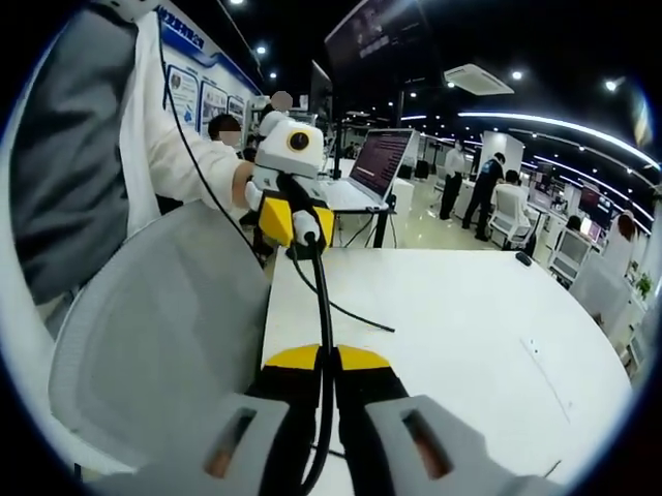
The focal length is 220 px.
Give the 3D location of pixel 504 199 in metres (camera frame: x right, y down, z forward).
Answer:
(2.068, -0.586, 1.952)

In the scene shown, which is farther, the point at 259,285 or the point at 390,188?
the point at 390,188

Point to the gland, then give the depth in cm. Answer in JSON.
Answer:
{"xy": [305, 226], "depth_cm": 18.0}

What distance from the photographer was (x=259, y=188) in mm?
203

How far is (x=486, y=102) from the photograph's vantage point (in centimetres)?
294.8

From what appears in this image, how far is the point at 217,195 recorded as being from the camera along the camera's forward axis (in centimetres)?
31.1

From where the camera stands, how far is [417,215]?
3.647 m

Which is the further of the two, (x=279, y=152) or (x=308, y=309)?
(x=308, y=309)

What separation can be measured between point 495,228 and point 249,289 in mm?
2832

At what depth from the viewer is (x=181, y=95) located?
136.6cm

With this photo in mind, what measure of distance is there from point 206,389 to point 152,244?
0.199m

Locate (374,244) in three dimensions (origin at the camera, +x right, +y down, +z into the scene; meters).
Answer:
(0.170, -0.018, 0.840)

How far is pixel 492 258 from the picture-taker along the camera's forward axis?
28.30 inches

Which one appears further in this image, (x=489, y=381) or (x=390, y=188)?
(x=390, y=188)

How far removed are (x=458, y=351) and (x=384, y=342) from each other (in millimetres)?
157

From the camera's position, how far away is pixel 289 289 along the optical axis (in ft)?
1.566

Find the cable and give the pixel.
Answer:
(322, 310)

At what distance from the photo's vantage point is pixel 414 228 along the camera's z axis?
3.036 m

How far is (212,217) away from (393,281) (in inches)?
17.44
